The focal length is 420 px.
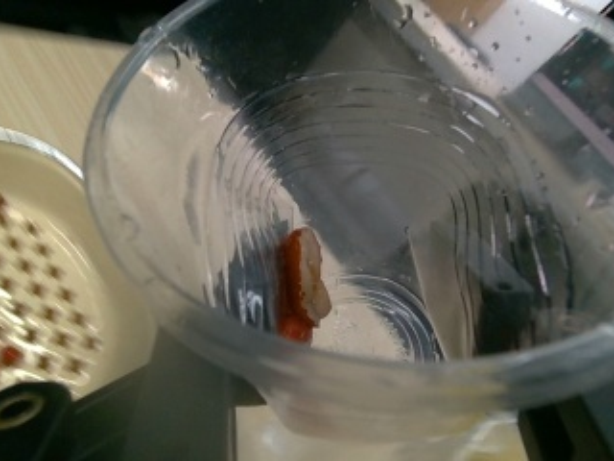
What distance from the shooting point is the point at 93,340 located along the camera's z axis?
185 millimetres

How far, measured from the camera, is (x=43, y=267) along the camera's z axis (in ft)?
0.625

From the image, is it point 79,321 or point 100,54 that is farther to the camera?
point 100,54

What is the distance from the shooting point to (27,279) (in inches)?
7.24

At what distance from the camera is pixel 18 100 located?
1.212 ft

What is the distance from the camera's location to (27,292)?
18.1 cm

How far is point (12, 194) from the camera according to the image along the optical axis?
7.82 inches

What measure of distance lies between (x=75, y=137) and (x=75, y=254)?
0.226m

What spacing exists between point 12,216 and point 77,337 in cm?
6.6

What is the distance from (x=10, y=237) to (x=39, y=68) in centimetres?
29.4

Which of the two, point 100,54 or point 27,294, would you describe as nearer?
point 27,294

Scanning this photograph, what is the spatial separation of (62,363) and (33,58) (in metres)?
0.360

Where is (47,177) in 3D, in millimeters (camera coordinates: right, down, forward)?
(-121, -25, 199)

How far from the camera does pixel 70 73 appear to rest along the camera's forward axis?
1.396ft

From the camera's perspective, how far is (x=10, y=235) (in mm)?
190

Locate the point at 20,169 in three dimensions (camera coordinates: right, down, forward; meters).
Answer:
(-0.132, -0.028, 0.196)
